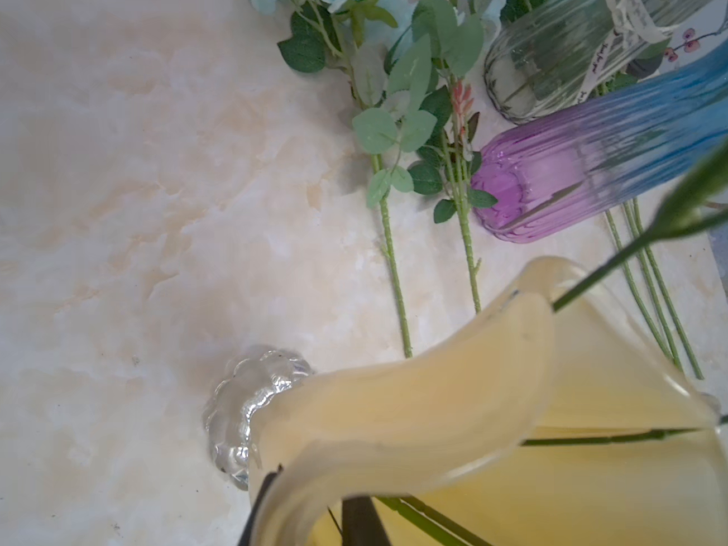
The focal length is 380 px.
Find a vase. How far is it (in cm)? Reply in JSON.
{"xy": [573, 163], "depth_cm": 30.1}
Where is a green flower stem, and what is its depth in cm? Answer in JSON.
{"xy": [684, 340], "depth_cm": 51.0}
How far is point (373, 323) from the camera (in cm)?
31.9
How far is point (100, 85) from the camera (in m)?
0.254
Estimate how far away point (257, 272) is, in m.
0.283
